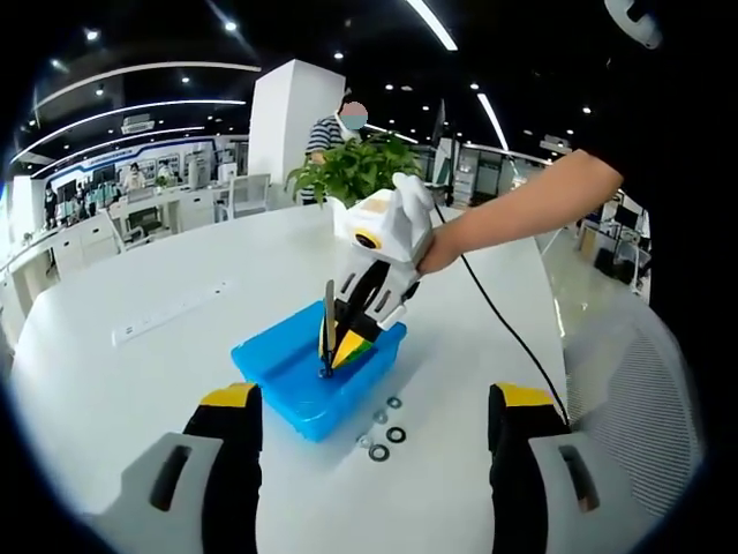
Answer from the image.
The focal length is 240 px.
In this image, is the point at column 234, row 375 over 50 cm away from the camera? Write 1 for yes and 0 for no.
0
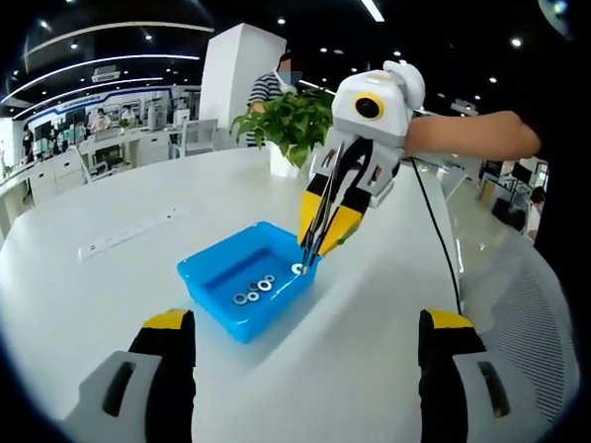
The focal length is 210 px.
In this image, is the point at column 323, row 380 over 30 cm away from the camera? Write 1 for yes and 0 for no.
0
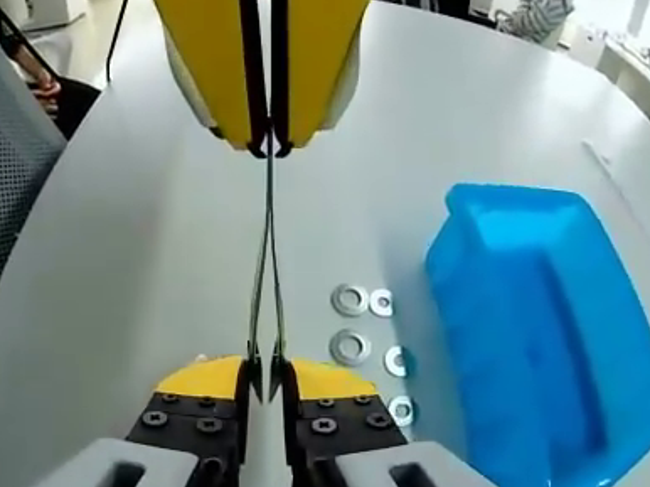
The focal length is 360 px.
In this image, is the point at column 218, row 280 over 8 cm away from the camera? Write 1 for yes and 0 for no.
1
